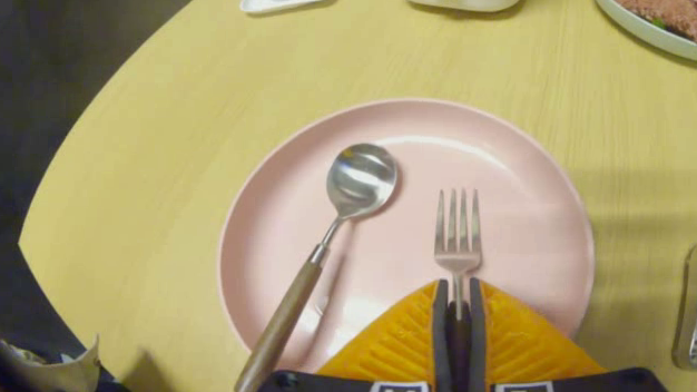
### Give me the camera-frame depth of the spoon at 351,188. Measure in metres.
0.222 m

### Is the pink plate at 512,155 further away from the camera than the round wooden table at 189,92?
No

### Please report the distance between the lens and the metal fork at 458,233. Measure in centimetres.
19.7 cm

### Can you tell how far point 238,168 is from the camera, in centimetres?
28.2 cm

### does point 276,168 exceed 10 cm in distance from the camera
Yes

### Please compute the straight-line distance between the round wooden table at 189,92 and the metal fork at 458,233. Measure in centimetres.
32.0 cm

